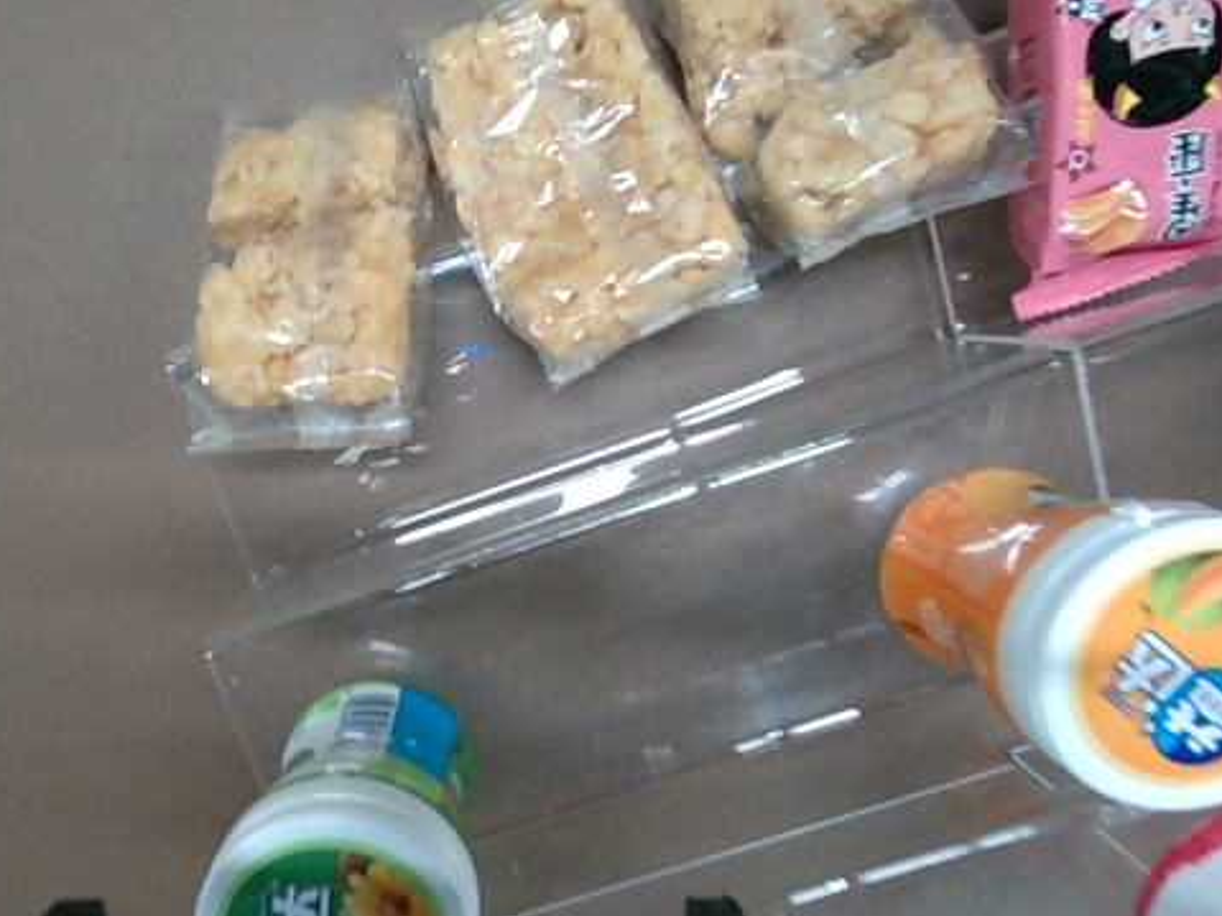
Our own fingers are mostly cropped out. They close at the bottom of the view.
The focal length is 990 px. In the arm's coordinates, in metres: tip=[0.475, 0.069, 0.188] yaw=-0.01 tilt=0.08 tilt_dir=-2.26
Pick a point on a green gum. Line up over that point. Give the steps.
Green gum: at (338, 904)
Going straight down, the gripper lands at: (426, 815)
Error right in the image ≈ -0.017 m
Error up in the image ≈ -0.014 m
Image right, in the arm's axes = (cos(yaw), sin(yaw)) = (cos(-0.01), sin(-0.01)) = (1.000, -0.010)
Image up, in the arm's axes = (-sin(yaw), cos(yaw)) = (0.010, 1.000)
Move = error right × image right + error up × image up = -0.017 × (1.000, -0.010) + (-0.014) × (0.010, 1.000) = (-0.017, -0.014) m
Target = tip + move = (0.475, 0.069) + (-0.017, -0.014) = (0.458, 0.055) m
Distance to move = √((-0.017)² + (-0.014)²) = 0.022 m
Lined up to begin with (within 0.02 m)? 0.022 ≥ 0.02, so no
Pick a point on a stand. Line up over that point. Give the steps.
Stand: at (710, 697)
Going straight down, the gripper lands at: (426, 815)
Error right in the image ≈ 0.084 m
Error up in the image ≈ -0.031 m, ignoring height (the point only appears above the landing spot because of the viewpoint)
Image right, in the arm's axes = (cos(yaw), sin(yaw)) = (cos(-0.01), sin(-0.01)) = (1.000, -0.010)
Image up, in the arm's axes = (-sin(yaw), cos(yaw)) = (0.010, 1.000)
Move = error right × image right + error up × image up = 0.084 × (1.000, -0.010) + (-0.031) × (0.010, 1.000) = (0.084, -0.032) m
Target = tip + move = (0.475, 0.069) + (0.084, -0.032) = (0.559, 0.037) m
Distance to move = √(0.084² + (-0.032)²) = 0.090 m
Lined up to begin with (within 0.02 m)? 0.090 ≥ 0.02, so no
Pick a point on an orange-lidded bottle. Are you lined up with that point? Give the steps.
Orange-lidded bottle: at (1093, 631)
Going straight down, the gripper lands at: (426, 815)
Error right in the image ≈ 0.119 m
Error up in the image ≈ 0.036 m
Image right, in the arm's axes = (cos(yaw), sin(yaw)) = (cos(-0.01), sin(-0.01)) = (1.000, -0.010)
Image up, in the arm's axes = (-sin(yaw), cos(yaw)) = (0.010, 1.000)
Move = error right × image right + error up × image up = 0.119 × (1.000, -0.010) + 0.036 × (0.010, 1.000) = (0.119, 0.035) m
Target = tip + move = (0.475, 0.069) + (0.119, 0.035) = (0.594, 0.104) m
Distance to move = √(0.119² + 0.035²) = 0.124 m
Lined up (within 0.02 m)? 0.124 ≥ 0.02, so no
